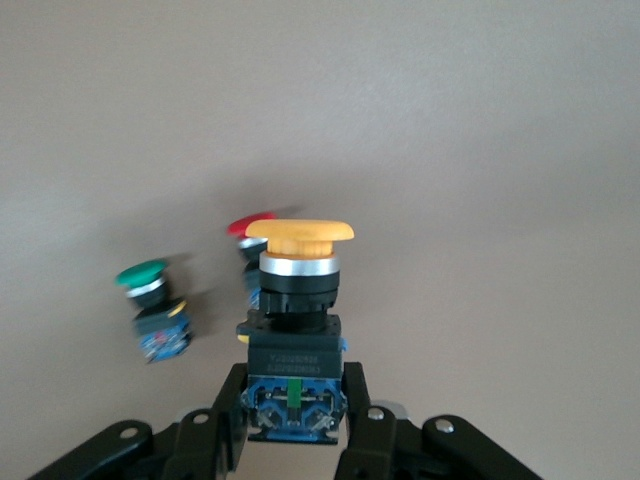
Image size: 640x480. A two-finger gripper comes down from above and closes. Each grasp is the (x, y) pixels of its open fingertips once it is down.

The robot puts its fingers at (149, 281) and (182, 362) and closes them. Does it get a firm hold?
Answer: No

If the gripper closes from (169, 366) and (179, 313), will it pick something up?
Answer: No

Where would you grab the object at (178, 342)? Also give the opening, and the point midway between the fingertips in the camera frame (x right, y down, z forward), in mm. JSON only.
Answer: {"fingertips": [[130, 314], [196, 297]], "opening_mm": 61, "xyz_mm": [-137, 55, 332]}

